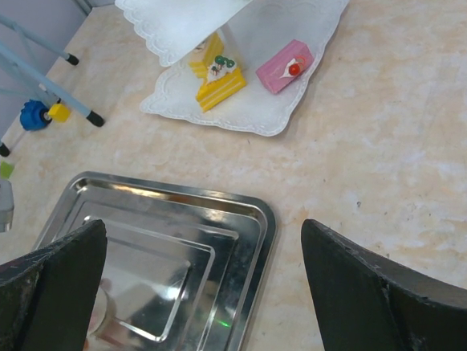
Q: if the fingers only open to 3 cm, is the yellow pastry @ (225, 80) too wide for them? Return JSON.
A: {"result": true}
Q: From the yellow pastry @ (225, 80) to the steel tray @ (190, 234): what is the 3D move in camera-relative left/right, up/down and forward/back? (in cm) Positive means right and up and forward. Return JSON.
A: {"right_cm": -4.4, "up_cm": -19.7, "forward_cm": -6.1}
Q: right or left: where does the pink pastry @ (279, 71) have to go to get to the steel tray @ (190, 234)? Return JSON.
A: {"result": "left"}
